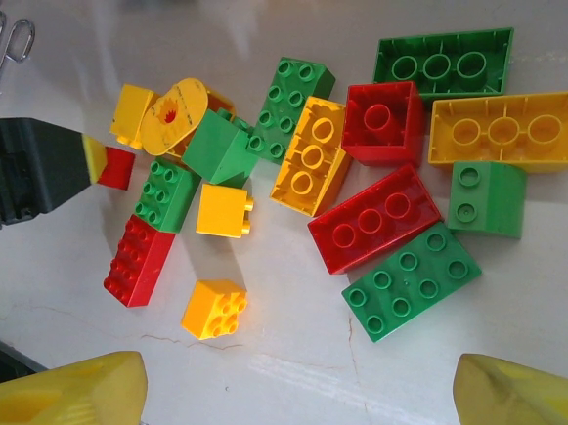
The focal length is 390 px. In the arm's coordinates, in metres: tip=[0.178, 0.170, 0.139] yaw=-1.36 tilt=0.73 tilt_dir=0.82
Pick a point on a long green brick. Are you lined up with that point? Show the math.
Long green brick: at (298, 78)
Going straight down, the gripper lands at: (399, 324)
Offset right in the picture: about -0.056 m
Offset up in the picture: about 0.141 m
Picture right, in the arm's axes = (cos(yaw), sin(yaw)) = (cos(-1.36), sin(-1.36)) = (0.209, -0.978)
Picture up, in the arm's axes = (-sin(yaw), cos(yaw)) = (0.978, 0.209)
Move = offset right * picture right + offset up * picture up = -0.056 * (0.209, -0.978) + 0.141 * (0.978, 0.209) = (0.126, 0.084) m
Goal = tip + move = (0.178, 0.170) + (0.126, 0.084) = (0.304, 0.254) m
Distance to move = sqrt(0.126^2 + 0.084^2) = 0.151 m
Lined up (within 0.02 m)? 0.151 >= 0.02, so no
